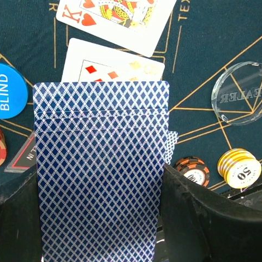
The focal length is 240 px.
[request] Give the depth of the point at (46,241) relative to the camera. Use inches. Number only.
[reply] 4.5
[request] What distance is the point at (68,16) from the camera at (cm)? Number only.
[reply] 18.5
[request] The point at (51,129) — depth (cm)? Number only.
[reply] 10.1
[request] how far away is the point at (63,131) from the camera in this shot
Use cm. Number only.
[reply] 10.3
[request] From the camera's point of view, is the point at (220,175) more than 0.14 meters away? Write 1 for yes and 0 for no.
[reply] 1
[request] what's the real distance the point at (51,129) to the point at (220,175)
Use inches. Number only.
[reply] 9.4
